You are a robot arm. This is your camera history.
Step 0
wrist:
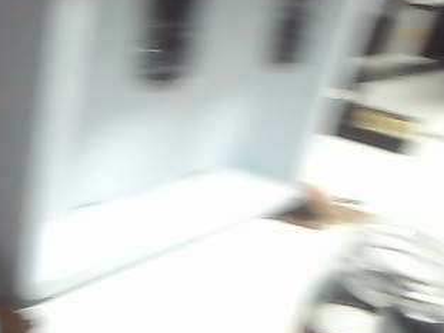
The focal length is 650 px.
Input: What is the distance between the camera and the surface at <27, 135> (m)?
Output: 0.324
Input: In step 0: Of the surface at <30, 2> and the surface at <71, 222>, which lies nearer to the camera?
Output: surface at <30, 2>
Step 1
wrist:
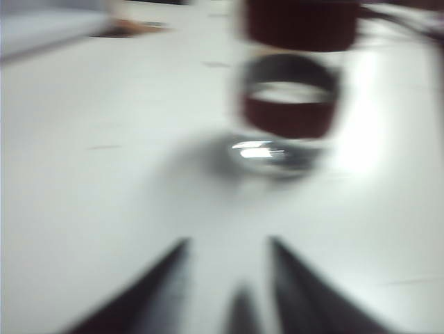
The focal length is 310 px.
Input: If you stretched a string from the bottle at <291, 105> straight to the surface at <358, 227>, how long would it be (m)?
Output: 0.077
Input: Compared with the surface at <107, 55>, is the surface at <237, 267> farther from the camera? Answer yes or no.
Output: no
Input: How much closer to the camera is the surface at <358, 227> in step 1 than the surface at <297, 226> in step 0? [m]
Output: 0.343
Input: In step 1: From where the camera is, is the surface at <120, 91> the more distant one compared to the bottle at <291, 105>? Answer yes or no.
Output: yes
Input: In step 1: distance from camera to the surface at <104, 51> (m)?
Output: 0.332
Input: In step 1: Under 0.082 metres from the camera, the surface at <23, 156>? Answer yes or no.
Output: no
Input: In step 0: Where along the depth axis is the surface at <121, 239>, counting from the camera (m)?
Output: 0.439
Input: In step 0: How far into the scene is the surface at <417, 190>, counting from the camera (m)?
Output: 0.603
